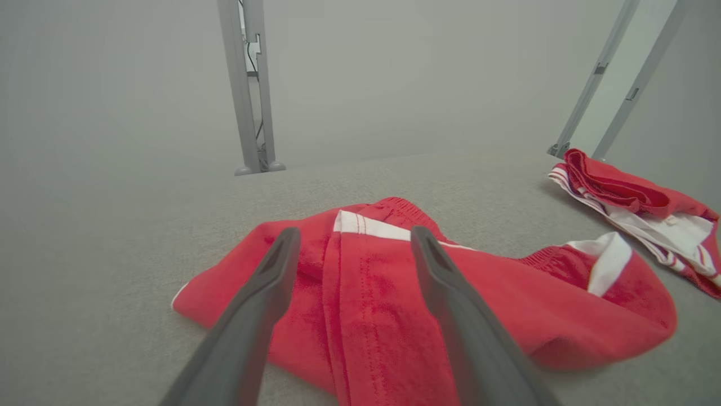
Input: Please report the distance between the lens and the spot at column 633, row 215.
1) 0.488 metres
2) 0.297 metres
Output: 2
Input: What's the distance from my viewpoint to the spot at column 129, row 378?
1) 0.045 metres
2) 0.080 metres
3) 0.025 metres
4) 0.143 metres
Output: 4
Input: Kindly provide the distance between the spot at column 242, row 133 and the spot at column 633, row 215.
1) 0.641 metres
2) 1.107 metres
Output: 1
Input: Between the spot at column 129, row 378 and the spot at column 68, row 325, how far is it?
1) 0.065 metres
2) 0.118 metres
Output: 1
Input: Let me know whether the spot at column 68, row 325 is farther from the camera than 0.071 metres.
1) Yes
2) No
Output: 1
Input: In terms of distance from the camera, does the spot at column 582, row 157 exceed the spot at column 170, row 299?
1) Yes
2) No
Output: 1
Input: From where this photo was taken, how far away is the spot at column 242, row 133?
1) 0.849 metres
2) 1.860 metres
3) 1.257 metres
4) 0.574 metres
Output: 4
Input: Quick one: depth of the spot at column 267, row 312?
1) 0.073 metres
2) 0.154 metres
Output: 1
